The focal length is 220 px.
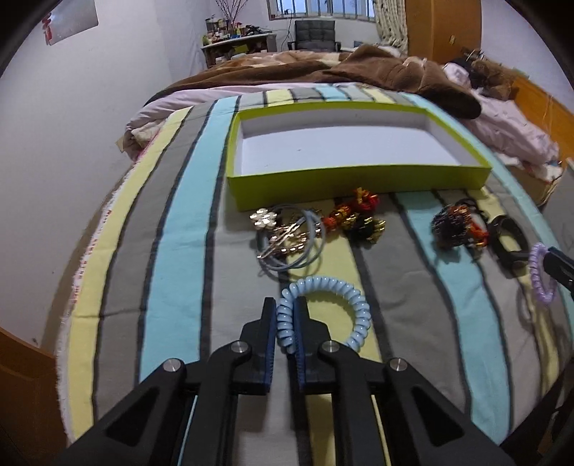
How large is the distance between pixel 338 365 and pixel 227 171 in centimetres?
14.6

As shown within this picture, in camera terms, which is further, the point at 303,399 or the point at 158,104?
the point at 158,104

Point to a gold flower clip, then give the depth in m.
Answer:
[283, 237], 0.149 m

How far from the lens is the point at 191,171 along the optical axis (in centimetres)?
22.1

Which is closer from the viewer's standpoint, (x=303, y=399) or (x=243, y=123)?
(x=303, y=399)

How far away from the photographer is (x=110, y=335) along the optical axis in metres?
0.119

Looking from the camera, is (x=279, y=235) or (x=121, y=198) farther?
(x=121, y=198)

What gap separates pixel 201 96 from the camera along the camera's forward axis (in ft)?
1.654

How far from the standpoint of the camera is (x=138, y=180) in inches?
9.00

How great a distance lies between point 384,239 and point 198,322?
0.457 ft

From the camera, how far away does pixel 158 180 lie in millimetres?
221

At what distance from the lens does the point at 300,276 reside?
0.140 metres

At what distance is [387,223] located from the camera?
0.157 meters

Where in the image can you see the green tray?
[359, 179]

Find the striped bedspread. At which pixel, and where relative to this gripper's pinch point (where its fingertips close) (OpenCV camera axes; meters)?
[186,251], offset (-0.074, -0.031, 0.027)

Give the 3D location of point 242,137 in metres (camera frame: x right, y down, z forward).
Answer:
(-0.050, -0.135, 0.245)

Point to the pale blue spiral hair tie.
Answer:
(324,312)

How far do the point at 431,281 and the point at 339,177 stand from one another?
0.329ft

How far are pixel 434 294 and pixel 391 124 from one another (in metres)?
0.251

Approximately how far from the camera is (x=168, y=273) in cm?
14.8

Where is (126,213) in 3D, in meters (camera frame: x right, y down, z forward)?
(-0.171, -0.036, 0.194)
